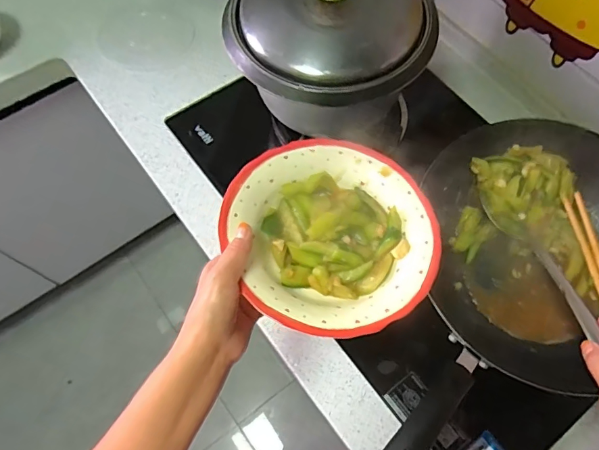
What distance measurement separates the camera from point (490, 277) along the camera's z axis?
549 millimetres

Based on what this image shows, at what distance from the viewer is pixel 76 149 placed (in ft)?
4.359

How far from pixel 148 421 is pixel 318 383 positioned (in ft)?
0.932

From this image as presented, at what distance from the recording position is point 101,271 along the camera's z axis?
152.1 cm

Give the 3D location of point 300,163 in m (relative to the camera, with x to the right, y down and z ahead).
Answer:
(0.002, -0.063, 0.463)

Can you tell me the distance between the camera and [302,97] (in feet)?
1.821

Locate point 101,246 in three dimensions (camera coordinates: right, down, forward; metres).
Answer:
(-0.649, 0.076, 1.499)

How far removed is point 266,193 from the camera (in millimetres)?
444

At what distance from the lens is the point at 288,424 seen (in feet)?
4.258

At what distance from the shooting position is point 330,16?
0.590 m

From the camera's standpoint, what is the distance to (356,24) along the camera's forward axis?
595 mm

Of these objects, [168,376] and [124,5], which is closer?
[168,376]

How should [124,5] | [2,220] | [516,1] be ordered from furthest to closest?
[2,220], [124,5], [516,1]

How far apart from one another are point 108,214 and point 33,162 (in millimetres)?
289

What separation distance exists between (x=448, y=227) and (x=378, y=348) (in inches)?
7.40

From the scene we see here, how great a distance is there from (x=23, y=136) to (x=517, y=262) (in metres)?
1.198

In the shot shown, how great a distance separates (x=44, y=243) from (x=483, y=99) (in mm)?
1269

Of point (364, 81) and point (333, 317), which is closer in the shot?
point (333, 317)

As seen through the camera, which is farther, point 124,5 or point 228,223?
point 124,5

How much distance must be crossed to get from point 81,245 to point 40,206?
0.188 metres

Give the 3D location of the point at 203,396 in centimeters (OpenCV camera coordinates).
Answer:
(-7.8, 14.1, 35.7)

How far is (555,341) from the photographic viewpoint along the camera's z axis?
507 mm

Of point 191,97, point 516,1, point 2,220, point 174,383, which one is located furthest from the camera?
point 2,220
